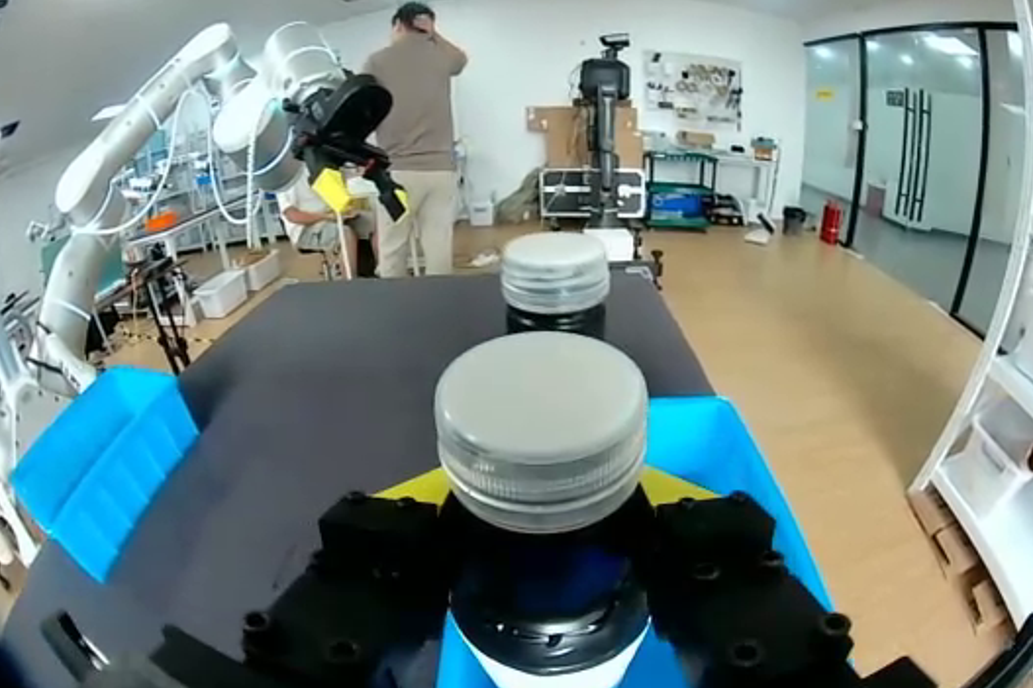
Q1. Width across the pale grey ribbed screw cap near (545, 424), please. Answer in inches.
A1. 1.6 inches

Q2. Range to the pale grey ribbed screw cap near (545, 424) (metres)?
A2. 0.073 metres

